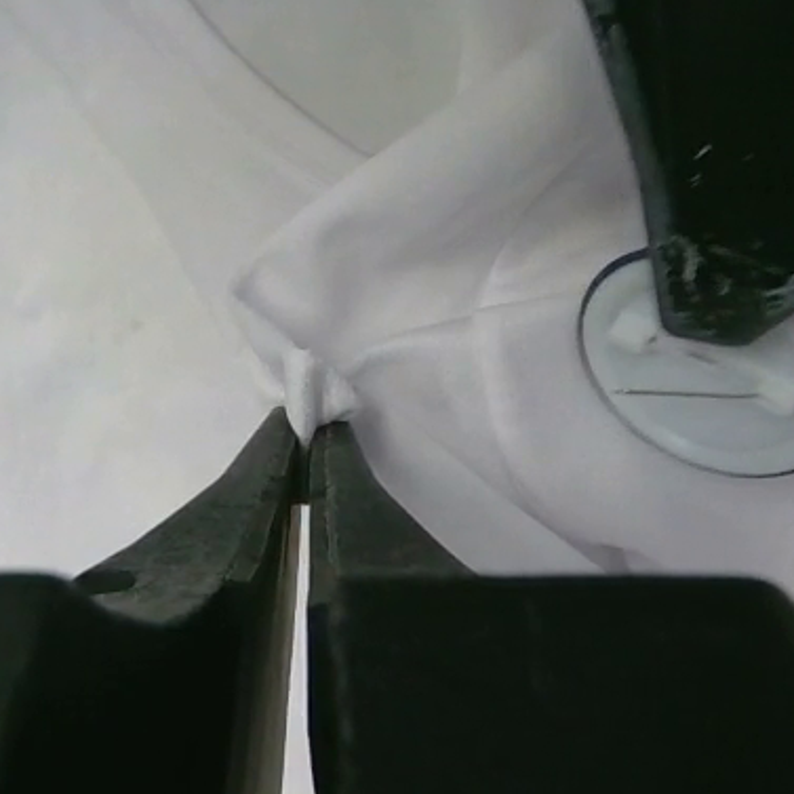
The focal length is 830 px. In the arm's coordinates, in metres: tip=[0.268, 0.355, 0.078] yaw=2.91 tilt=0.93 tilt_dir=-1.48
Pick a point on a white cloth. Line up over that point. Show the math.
White cloth: pixel (112, 144)
Spot straight below the gripper: (365, 410)
Offset right in the image: about -0.088 m
Offset up in the image: about 0.069 m
Image right, in the arm's axes = (cos(yaw), sin(yaw)) = (cos(2.91), sin(2.91)) = (-0.973, 0.230)
Image up, in the arm's axes = (-sin(yaw), cos(yaw)) = (-0.230, -0.973)
Move = offset right * image right + offset up * image up = -0.088 * (-0.973, 0.230) + 0.069 * (-0.230, -0.973) = (0.070, -0.087) m
New position = tip + move = (0.268, 0.355) + (0.070, -0.087) = (0.338, 0.268) m
Distance to move = sqrt(0.070^2 + (-0.087)^2) = 0.112 m
Already lined up (within 0.02 m)? 0.112 >= 0.02, so no
